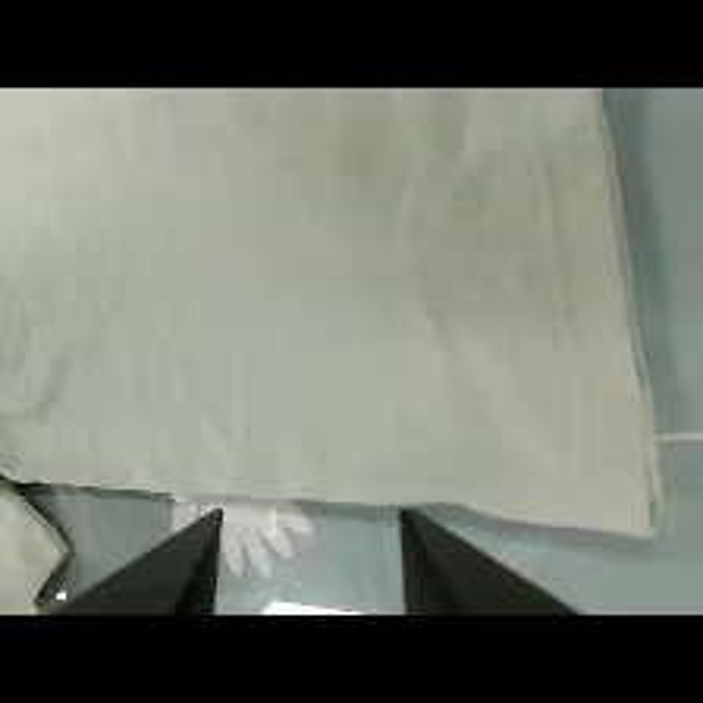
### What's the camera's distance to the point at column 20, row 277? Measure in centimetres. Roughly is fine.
roughly 42 centimetres

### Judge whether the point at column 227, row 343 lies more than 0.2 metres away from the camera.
yes

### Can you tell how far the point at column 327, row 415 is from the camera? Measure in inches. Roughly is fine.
roughly 12 inches

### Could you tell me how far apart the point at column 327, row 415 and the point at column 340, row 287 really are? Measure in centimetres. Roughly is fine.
roughly 5 centimetres

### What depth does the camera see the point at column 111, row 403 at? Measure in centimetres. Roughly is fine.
roughly 39 centimetres

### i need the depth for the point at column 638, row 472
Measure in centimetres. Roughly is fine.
roughly 22 centimetres

